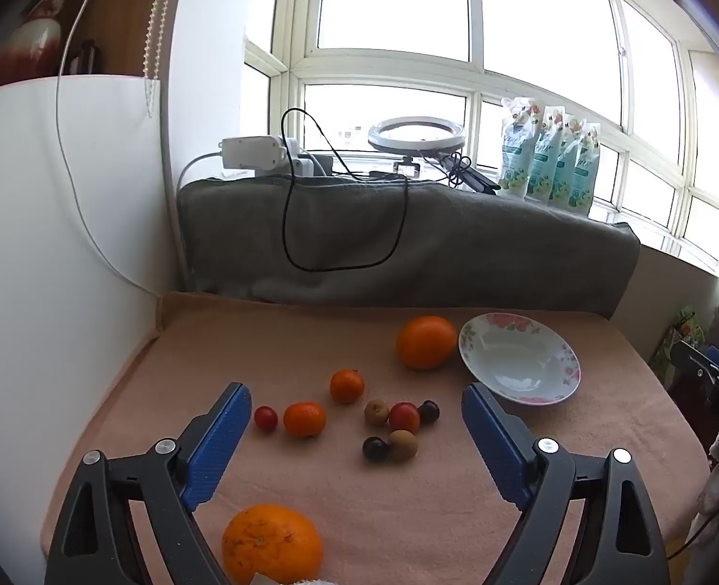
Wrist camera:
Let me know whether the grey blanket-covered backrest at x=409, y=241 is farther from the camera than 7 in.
yes
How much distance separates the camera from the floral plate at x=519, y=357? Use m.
about 0.36 m
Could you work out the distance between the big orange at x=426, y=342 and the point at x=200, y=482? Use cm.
about 29 cm
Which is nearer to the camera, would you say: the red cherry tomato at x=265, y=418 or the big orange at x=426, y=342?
the red cherry tomato
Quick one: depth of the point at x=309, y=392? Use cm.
about 31 cm
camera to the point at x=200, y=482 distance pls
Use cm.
about 6 cm
